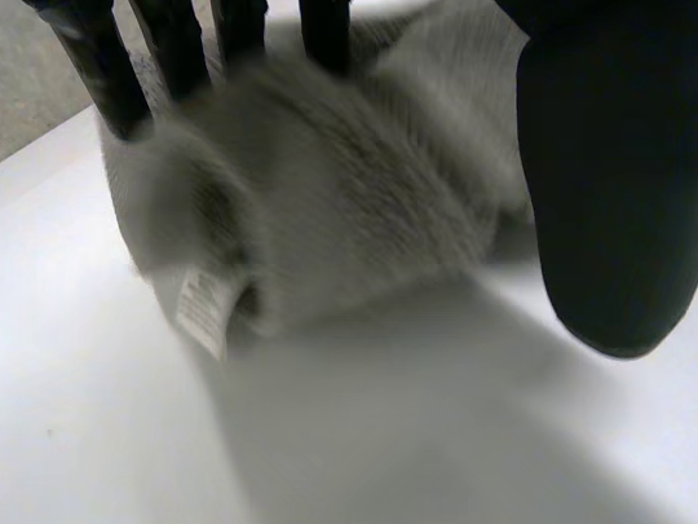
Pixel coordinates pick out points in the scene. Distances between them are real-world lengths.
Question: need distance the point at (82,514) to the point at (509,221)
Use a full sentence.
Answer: The direct distance between the point at (82,514) and the point at (509,221) works out to 6.4 inches.

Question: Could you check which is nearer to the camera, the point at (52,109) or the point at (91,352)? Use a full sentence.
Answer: Between the point at (52,109) and the point at (91,352), the one closer to the camera is the point at (91,352).

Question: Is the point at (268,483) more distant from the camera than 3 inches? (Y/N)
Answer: Y

